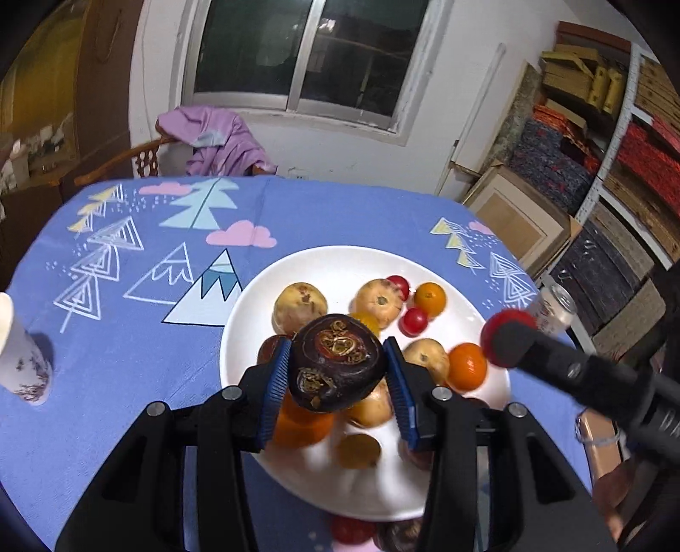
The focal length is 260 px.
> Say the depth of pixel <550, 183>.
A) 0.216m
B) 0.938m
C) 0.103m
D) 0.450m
B
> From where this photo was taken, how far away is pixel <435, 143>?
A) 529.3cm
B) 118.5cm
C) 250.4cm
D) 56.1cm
B
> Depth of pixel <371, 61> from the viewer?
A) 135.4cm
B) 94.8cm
B
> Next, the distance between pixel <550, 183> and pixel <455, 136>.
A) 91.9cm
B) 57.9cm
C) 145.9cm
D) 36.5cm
B
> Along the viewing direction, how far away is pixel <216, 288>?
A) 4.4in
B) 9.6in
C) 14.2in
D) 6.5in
B
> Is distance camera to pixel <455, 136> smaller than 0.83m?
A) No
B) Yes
A
